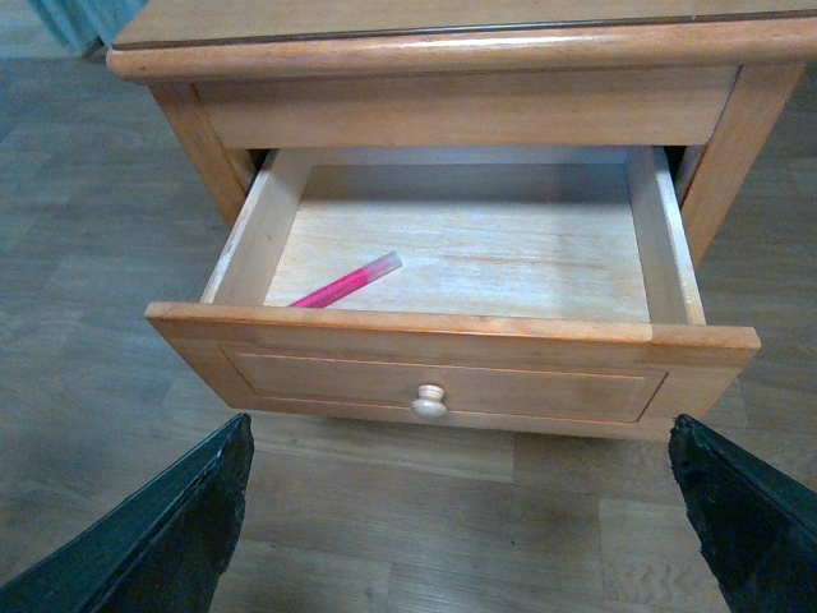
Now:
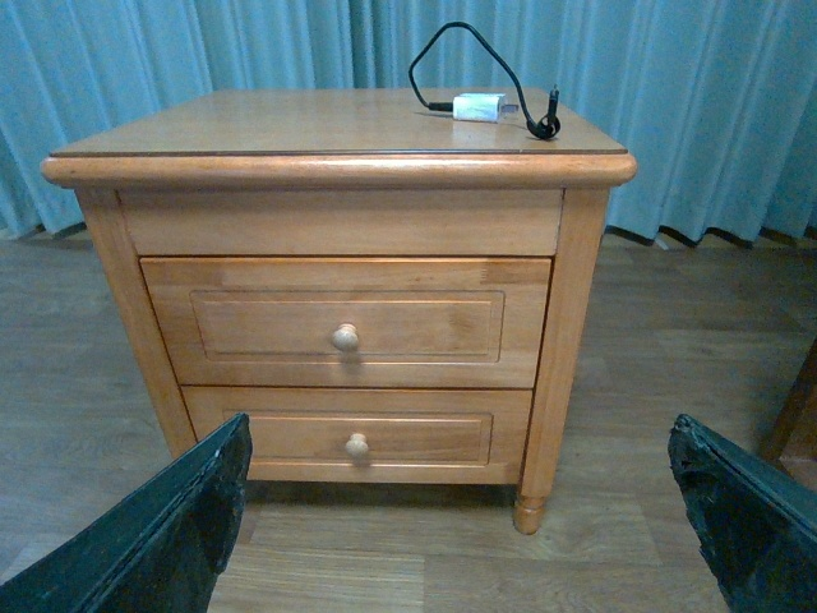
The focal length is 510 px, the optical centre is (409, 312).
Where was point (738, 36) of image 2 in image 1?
out of view
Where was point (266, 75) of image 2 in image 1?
out of view
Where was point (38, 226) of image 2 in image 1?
[96, 40]
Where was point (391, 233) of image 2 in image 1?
[506, 121]
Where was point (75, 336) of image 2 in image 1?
[164, 174]
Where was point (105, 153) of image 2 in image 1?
[172, 42]
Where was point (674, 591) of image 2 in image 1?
[757, 452]
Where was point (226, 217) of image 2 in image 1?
[315, 109]
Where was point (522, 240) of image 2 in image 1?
[669, 128]
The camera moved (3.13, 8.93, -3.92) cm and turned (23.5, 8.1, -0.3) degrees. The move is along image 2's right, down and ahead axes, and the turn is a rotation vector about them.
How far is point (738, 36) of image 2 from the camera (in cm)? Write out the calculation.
In image 1: out of view, so can't triangulate
Depth by eye ≈ 117.1 cm
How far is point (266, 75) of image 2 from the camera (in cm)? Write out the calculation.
In image 1: out of view, so can't triangulate
Depth by eye ≈ 128.0 cm
